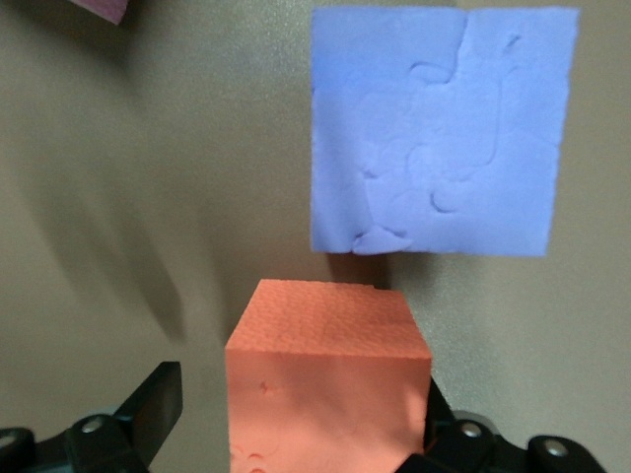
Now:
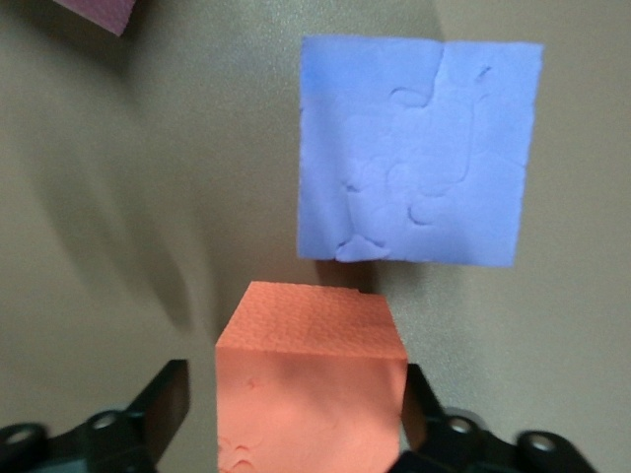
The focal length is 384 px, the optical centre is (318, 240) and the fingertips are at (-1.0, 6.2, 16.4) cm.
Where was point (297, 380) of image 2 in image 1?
[312, 383]
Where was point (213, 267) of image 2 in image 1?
[220, 265]
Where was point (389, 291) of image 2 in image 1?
[406, 286]
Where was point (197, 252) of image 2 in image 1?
[203, 250]
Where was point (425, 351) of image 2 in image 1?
[444, 349]
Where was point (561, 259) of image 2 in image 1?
[589, 249]
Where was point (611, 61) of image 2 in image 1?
out of view
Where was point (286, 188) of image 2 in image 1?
[296, 181]
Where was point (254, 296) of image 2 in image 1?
[265, 294]
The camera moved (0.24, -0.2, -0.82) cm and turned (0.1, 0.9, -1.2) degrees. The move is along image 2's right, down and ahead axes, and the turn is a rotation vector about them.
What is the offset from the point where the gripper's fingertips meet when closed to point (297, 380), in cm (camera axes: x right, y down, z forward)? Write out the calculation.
Match in image 1: (312, 383)
Lens distortion: small
Corrected for the turn = (312, 383) rotated by (-0.1, -0.9, 1.2) degrees = (303, 384)
Shift in x = 303 - 297 = 6 px, too small to triangulate
Estimated depth: about 11.7 cm
Right of the camera = (x - centre x) * depth / focal length = (297 - 318) * 11.7 / 384 = -0.6 cm
Down from the camera = (y - centre y) * depth / focal length = (380 - 240) * 11.7 / 384 = 4.3 cm
From the fingertips = (right, down, depth) - fingertips = (-0.6, 4.3, 11.7) - (-1.0, 6.2, 16.4) = (0.4, -1.9, -4.7) cm
If I closed now, would that point be between the fingertips? no
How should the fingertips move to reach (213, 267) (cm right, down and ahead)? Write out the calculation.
Match in image 1: (220, 265)
Lens distortion: small
Corrected for the turn = (220, 265) rotated by (-0.1, -0.9, 1.2) degrees = (213, 264)
Shift in y = 264 - 267 = -3 px, too small to triangulate
Estimated depth: about 17.1 cm
Right of the camera = (x - centre x) * depth / focal length = (213 - 318) * 17.1 / 384 = -4.7 cm
Down from the camera = (y - centre y) * depth / focal length = (267 - 240) * 17.1 / 384 = 1.2 cm
From the fingertips = (right, down, depth) - fingertips = (-4.7, 1.2, 17.1) - (-1.0, 6.2, 16.4) = (-3.7, -5.0, 0.7) cm
If I closed now, would that point be between the fingertips? no
